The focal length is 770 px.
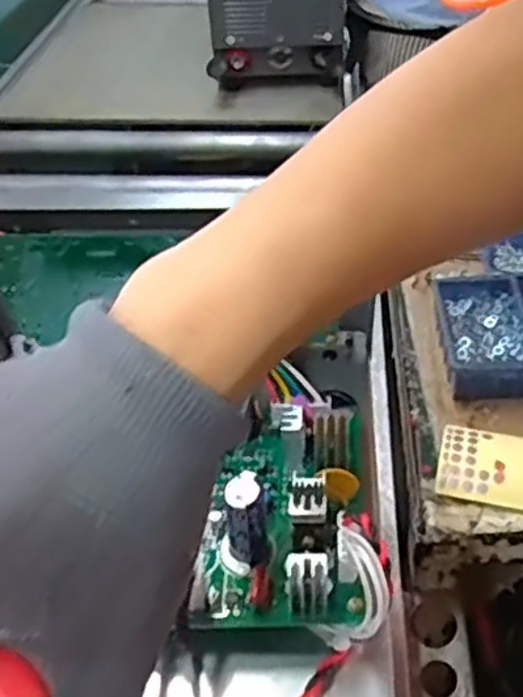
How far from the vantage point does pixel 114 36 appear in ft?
5.353

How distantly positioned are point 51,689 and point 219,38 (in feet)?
4.260

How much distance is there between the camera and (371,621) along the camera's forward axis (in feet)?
1.119

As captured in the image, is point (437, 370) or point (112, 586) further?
point (437, 370)

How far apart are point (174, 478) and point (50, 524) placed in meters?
0.029

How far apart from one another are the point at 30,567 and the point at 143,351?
55mm

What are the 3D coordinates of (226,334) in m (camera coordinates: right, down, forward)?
(-0.009, -0.004, 0.206)

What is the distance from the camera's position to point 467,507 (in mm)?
672

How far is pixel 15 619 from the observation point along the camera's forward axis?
0.595ft

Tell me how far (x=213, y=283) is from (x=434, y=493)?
520mm

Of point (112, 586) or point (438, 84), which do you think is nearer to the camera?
point (112, 586)

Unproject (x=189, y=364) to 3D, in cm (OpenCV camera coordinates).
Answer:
(-1.8, 0.4, 20.3)

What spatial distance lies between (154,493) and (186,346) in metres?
0.037

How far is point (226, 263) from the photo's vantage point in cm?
21.2

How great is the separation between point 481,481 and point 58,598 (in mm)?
553

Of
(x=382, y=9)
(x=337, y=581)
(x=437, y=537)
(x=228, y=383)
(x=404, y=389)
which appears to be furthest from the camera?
(x=382, y=9)

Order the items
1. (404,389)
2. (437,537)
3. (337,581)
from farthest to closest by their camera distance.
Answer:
(404,389) > (437,537) > (337,581)

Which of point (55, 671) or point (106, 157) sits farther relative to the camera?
point (106, 157)

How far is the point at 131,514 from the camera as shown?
0.192 m

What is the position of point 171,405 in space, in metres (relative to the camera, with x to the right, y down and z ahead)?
(-0.022, 0.014, 0.199)

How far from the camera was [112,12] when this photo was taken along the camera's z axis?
1.696 meters

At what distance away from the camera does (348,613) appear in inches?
13.80

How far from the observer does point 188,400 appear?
20.0 cm
